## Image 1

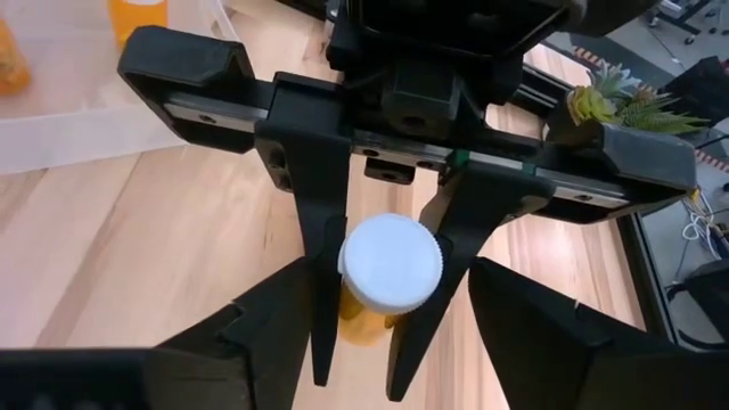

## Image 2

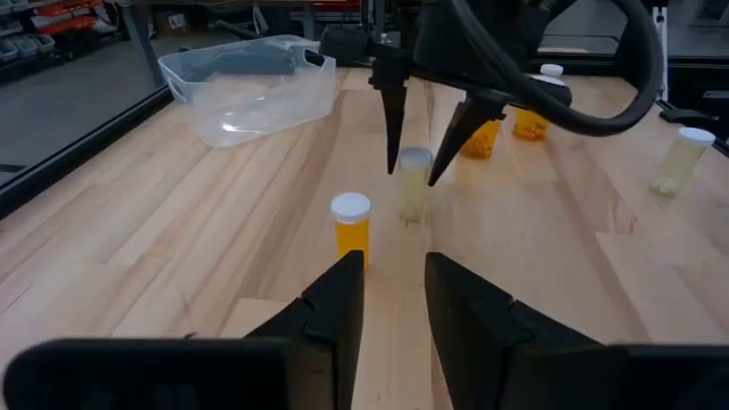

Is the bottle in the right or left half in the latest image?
right
